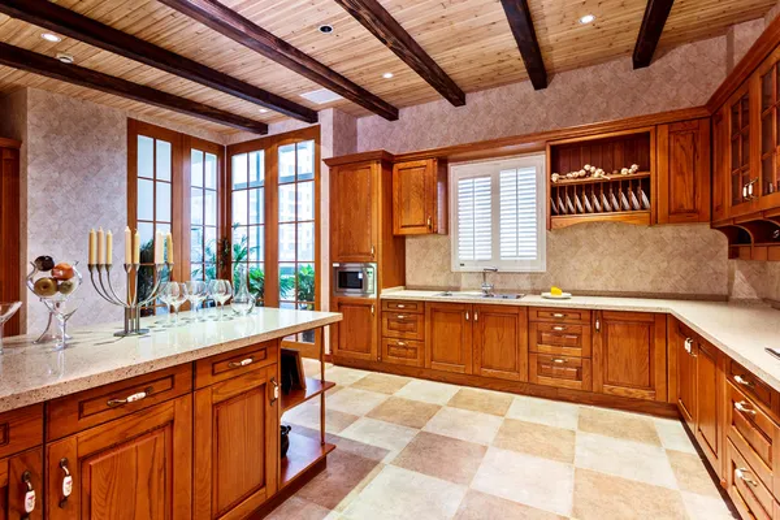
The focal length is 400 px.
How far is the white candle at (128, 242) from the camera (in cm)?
178.4
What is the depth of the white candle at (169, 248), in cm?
190.3
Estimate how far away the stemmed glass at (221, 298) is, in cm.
226.6
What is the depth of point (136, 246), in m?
1.81
